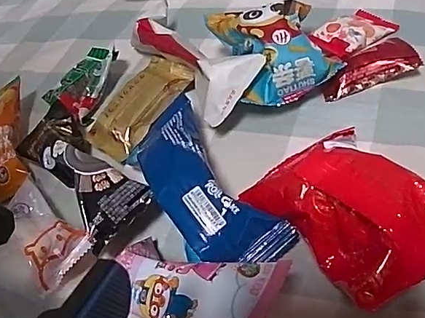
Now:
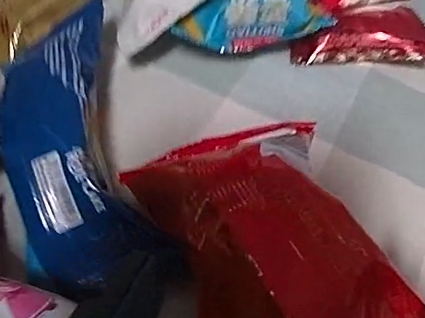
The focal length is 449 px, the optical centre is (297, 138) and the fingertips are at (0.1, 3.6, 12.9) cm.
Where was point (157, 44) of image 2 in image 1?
[232, 115]
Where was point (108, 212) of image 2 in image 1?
[241, 212]
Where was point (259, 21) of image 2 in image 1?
[296, 78]
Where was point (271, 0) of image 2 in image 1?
[299, 62]
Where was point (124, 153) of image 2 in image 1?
[235, 185]
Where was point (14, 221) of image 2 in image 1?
[171, 245]
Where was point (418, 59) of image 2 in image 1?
[412, 68]
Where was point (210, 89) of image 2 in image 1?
[278, 134]
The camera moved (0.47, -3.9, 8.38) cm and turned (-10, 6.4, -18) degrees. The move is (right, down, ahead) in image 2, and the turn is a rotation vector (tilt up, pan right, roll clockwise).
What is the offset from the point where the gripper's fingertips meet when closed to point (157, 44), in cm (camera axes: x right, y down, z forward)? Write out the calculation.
Same point in image 1: (232, 115)
Lens distortion: too large to triangulate
Depth ~ 20.9 cm
Right of the camera ~ -6.9 cm
Down from the camera ~ -4.6 cm
From the fingertips = (right, down, depth) - fingertips = (-6.9, -4.6, 20.9) - (0.1, 3.6, 12.9) = (-7.0, -8.2, 8.0) cm
Between the fingers? no
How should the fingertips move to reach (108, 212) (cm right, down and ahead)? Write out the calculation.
Same point in image 1: (241, 212)
Lens distortion: significant, but it mostly cancels in the depth
Corrected for the turn = (241, 212) rotated by (10, -6.4, 18) degrees = (182, 106)
Shift in y = 106 - 212 = -106 px
Pixels from centre = 106 - 138 = -32 px
Depth = (focal length * move down - pixels from centre * move ahead) / shift = (449 * (-3.9) - (-32) * 8.38) / (-106) = (-1751.1 - (-268.16)) / (-106) = -1482.94 / (-106) = 14.0 cm
Right of the camera ~ -6.3 cm
Down from the camera ~ 2.5 cm
From the fingertips = (right, down, depth) - fingertips = (-6.3, 2.5, 14.0) - (0.1, 3.6, 12.9) = (-6.4, -1.1, 1.1) cm
Between the fingers? no
